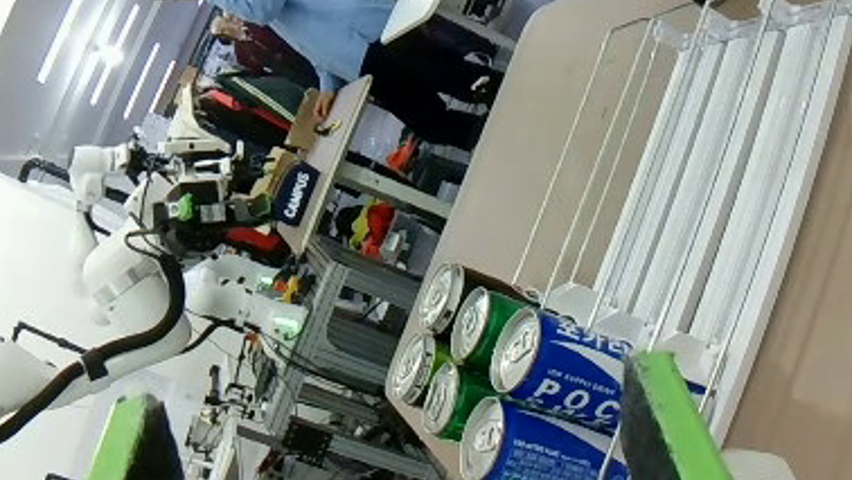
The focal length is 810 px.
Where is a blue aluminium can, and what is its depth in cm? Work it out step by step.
Position in the image: (555, 366)
Opposite edges: (547, 411), (576, 325)
Size in the image = √((576 - 547)² + (411 - 325)²) = 91 px
Actual size ≈ 5.2 cm
Distance = focal length × actual size / size in the image = 810 × 5.2 / 91 = 46.3 cm
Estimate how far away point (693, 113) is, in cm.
65.3
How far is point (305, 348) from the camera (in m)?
2.588
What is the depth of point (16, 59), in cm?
398.1
